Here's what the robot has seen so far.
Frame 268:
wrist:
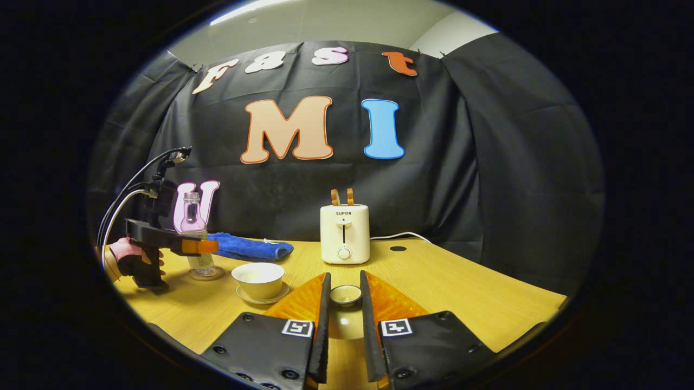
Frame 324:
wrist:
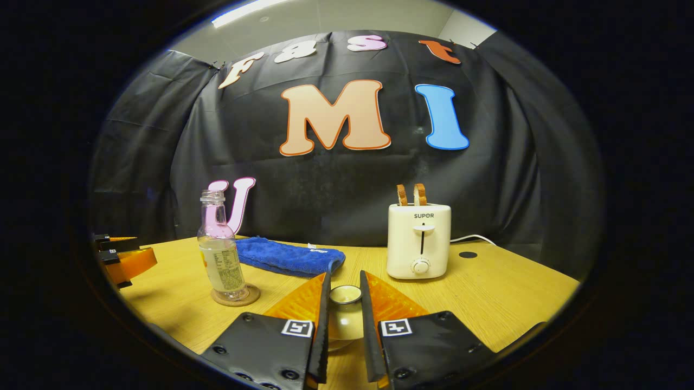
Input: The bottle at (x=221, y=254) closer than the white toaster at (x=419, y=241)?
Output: yep
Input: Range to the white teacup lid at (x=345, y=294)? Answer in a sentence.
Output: The white teacup lid at (x=345, y=294) is at a depth of 4.5 inches.
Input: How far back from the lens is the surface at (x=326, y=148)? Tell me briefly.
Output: The surface at (x=326, y=148) is at a depth of 23.7 inches.
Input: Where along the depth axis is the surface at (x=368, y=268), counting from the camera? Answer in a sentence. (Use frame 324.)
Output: Looking through the camera, the surface at (x=368, y=268) is about 16.2 inches away.
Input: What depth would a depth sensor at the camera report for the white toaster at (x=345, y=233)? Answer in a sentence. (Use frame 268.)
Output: From the lens, the white toaster at (x=345, y=233) is about 17.1 inches away.
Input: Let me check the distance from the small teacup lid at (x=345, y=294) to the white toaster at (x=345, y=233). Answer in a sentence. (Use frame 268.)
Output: The vector from the small teacup lid at (x=345, y=294) to the white toaster at (x=345, y=233) has a length of 12.4 inches.
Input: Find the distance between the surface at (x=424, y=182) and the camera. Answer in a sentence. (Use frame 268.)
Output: The surface at (x=424, y=182) lies at roughly 28.2 inches from the camera.
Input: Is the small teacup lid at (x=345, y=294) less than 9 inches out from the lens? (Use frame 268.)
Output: yep
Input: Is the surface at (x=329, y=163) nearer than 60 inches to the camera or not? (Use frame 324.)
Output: yep
